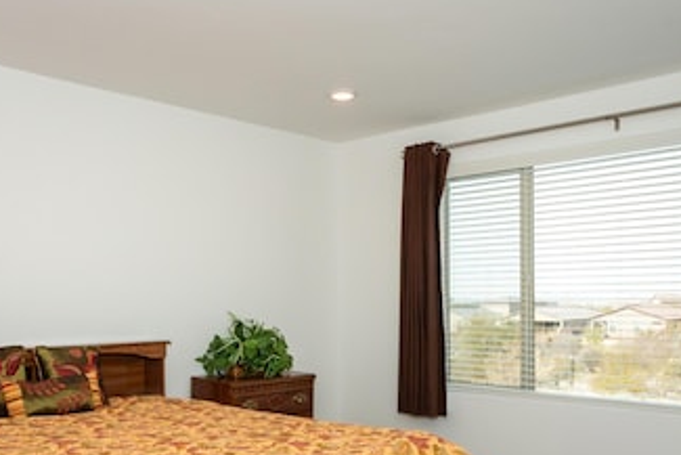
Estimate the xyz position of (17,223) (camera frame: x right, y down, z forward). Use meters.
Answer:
(-1.69, -0.02, 3.77)

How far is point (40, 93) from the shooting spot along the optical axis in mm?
3927

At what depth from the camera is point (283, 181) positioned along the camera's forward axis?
5291 millimetres

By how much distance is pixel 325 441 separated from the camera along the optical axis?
2.67 m

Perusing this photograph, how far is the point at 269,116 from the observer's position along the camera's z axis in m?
4.90

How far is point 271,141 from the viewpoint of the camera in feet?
17.1

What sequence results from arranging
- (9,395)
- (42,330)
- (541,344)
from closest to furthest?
1. (9,395)
2. (42,330)
3. (541,344)

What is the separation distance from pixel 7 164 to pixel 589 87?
128 inches

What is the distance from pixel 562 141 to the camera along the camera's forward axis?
15.1ft

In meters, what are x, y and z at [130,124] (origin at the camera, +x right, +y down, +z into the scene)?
(-1.25, -0.60, 4.36)

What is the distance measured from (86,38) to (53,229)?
42.8 inches

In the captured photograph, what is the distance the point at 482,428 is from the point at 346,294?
1460 millimetres

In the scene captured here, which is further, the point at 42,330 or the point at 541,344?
the point at 541,344

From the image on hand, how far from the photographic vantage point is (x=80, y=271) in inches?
158

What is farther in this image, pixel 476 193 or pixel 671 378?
pixel 476 193

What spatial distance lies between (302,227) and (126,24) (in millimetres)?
2427

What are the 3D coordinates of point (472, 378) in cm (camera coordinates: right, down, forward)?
(88, 102, 491)

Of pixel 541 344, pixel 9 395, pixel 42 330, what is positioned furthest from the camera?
pixel 541 344

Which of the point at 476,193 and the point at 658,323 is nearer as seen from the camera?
the point at 658,323

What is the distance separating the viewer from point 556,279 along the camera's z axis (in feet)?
15.1

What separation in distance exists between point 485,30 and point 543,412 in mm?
2375

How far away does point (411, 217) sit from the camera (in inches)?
199

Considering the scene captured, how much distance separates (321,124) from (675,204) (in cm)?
228
